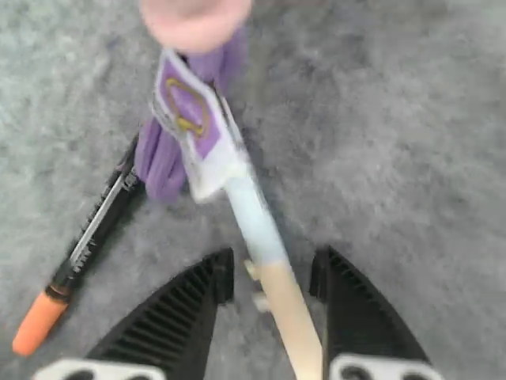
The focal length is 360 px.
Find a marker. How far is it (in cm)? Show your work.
Location: (86, 237)
Edge pixels: (20, 354), (132, 170)
Apparent size = sqrt((132 - 20)**2 + (354 - 170)**2) = 215 px
True size ~ 8.0 cm
Depth = focal length * true size / apparent size = 360 * 8.0 / 215 = 13.4 cm
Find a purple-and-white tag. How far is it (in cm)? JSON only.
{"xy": [190, 119], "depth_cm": 11.3}
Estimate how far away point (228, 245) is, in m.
0.134
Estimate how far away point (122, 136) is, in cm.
13.6
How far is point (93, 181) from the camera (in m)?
0.137
